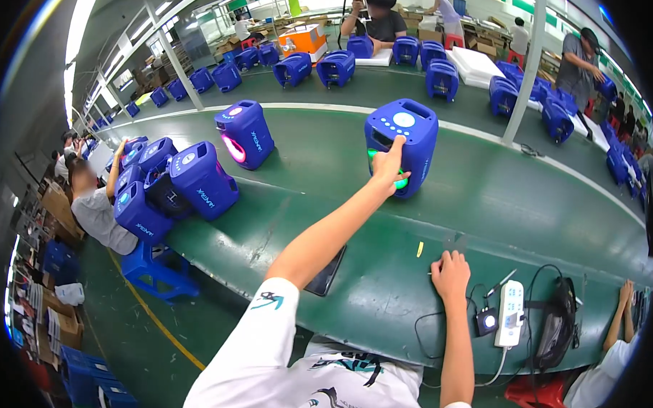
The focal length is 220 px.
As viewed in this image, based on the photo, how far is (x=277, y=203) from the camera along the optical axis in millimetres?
761

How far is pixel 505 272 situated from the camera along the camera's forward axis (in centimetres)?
48.2

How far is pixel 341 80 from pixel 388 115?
0.803 meters

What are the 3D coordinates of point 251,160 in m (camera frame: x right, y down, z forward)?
(-0.302, -0.175, 0.847)

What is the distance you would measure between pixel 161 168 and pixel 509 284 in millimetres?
1277

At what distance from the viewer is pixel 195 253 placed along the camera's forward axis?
70.8 cm

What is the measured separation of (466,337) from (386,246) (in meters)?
0.334

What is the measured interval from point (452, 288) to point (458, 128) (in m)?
0.726

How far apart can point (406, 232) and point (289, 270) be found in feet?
1.269

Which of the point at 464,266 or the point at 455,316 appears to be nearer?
the point at 455,316

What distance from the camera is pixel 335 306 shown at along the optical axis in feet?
1.743

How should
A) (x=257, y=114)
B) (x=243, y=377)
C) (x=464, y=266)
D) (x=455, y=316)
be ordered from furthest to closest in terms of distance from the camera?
(x=257, y=114) → (x=464, y=266) → (x=455, y=316) → (x=243, y=377)

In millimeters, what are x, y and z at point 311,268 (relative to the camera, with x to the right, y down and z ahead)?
(-26, 114, 377)

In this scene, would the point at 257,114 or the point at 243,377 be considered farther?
the point at 257,114

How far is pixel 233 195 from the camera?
777mm

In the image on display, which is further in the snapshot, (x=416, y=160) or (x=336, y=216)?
(x=416, y=160)

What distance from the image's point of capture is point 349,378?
1.228 feet

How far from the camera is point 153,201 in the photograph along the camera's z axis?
74.4cm

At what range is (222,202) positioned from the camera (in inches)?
29.31

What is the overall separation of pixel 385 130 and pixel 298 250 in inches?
13.02

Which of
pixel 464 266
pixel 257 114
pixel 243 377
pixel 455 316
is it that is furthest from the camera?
pixel 257 114

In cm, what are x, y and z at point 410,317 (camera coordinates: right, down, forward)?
(21.2, 28.5, 47.3)

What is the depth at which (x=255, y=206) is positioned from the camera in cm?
77.2
